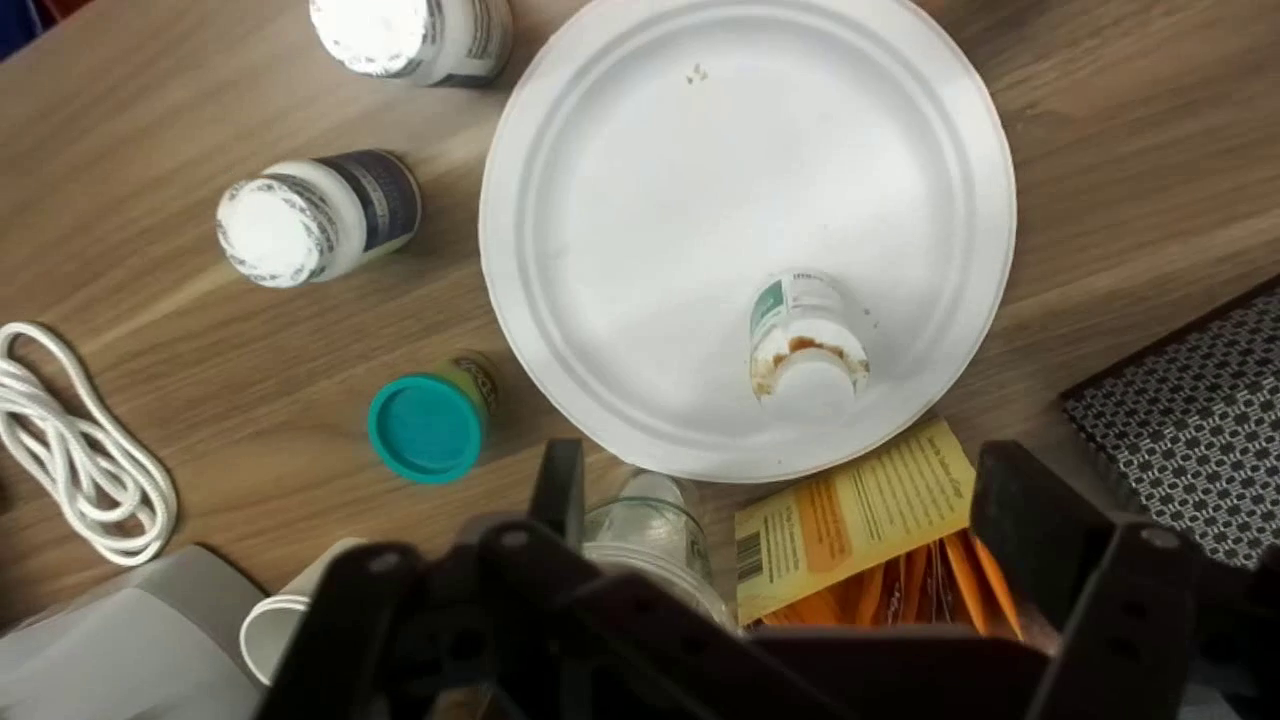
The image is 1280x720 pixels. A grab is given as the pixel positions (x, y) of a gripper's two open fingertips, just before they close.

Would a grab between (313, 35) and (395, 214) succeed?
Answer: No

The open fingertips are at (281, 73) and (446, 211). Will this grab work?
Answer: No

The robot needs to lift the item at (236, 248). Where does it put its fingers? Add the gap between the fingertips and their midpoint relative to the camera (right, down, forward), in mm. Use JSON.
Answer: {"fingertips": [[281, 132], [353, 298]], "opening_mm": 67, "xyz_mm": [-127, -57, 287]}

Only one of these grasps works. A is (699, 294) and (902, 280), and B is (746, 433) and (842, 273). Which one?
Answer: B

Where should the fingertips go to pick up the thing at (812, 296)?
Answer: [[710, 355], [907, 353]]

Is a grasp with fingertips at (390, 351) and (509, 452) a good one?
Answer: Yes

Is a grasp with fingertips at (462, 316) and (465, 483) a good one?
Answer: Yes

